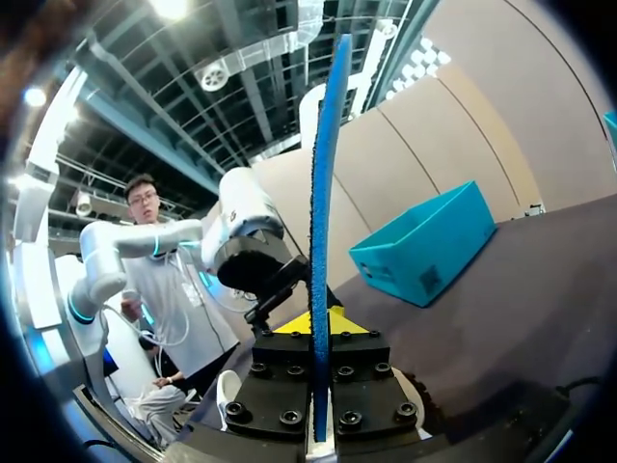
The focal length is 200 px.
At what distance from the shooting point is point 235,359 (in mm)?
634

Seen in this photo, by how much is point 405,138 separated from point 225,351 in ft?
7.216

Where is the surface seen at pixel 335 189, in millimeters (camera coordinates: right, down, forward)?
(135, -464, 1932)

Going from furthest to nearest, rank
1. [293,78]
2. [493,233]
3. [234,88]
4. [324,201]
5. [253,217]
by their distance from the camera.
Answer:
[293,78], [234,88], [493,233], [253,217], [324,201]

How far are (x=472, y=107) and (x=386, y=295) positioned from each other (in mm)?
2157

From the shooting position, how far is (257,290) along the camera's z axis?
25.6cm

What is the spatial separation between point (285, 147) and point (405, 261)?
251.10 inches

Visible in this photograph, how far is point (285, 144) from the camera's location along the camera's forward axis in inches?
229.82

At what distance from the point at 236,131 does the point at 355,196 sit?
16.866ft

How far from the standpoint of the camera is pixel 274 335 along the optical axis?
0.272 feet

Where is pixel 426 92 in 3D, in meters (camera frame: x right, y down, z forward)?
(1.067, -1.483, 1.475)

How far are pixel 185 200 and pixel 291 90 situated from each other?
507.8 centimetres

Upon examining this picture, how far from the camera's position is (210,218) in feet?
6.283

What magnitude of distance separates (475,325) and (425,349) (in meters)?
0.081

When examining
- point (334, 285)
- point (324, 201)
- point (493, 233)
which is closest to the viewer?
point (324, 201)

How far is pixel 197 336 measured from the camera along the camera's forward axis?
66.7 cm

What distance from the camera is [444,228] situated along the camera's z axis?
1.160 ft

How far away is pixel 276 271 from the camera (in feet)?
0.814

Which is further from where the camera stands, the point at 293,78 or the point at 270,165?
the point at 293,78

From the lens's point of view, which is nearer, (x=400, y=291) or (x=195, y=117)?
(x=400, y=291)

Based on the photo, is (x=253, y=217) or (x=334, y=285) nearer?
(x=253, y=217)

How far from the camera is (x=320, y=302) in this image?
81 mm

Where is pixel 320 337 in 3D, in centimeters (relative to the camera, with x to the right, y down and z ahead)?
(-0.1, 4.3, 8.0)
